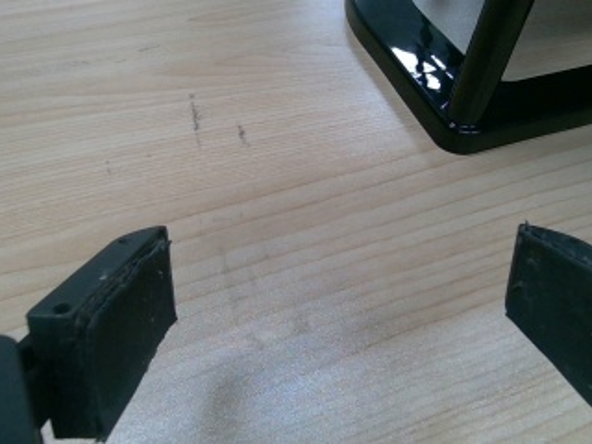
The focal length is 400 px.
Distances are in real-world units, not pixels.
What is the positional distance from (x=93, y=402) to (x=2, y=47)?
26.9 centimetres

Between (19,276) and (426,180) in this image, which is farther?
(426,180)

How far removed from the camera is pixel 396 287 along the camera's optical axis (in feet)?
0.482

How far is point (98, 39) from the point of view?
0.248m

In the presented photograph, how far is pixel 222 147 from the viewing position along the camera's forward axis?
19.1 centimetres

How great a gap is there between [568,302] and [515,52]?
0.700 feet

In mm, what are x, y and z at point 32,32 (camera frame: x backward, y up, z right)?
(-254, 121, -168)

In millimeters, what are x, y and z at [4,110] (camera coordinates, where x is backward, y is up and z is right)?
(-209, 59, -153)

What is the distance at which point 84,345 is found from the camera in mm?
62

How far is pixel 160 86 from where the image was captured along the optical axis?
220mm

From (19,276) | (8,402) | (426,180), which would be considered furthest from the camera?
(426,180)

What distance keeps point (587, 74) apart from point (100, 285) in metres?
0.238

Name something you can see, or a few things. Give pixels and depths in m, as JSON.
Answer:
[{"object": "shelf stand", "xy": [459, 130], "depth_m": 0.178}]

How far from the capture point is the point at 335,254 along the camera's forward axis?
0.156 metres

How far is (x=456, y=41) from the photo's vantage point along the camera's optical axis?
8.74 inches

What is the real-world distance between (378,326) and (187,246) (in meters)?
0.078

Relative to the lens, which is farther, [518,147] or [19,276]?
[518,147]

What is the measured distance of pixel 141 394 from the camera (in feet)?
0.413
